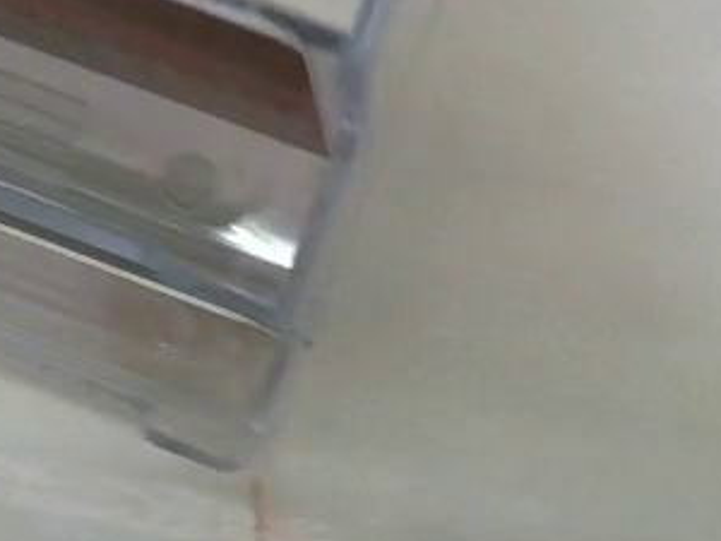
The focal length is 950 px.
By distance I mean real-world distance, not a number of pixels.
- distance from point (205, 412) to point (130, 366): 13 millimetres.
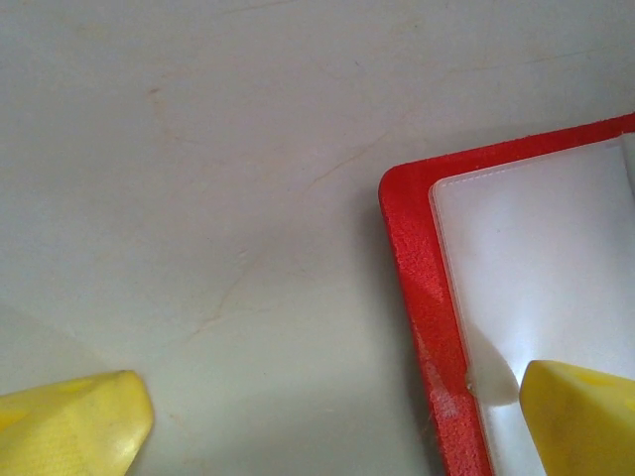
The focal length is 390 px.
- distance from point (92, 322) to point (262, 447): 50 millimetres.
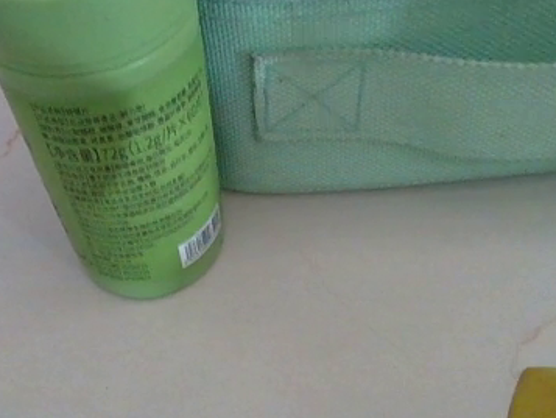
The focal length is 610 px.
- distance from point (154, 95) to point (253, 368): 83 millimetres.
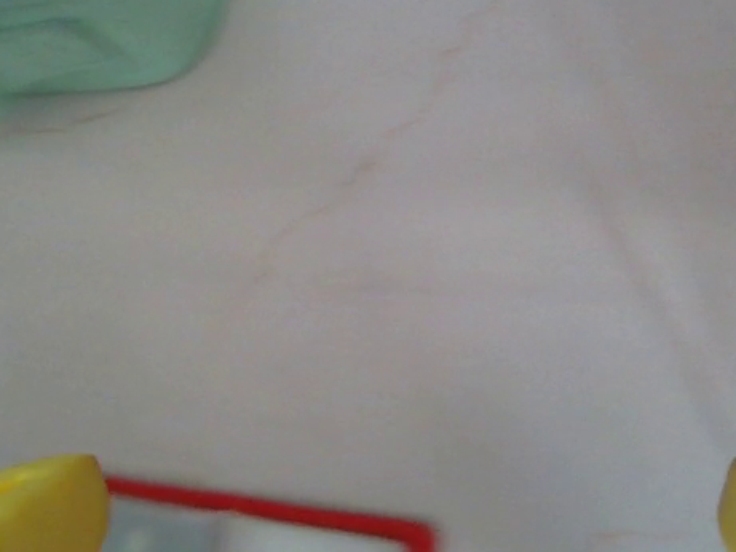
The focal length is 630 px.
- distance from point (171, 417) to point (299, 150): 123 millimetres.
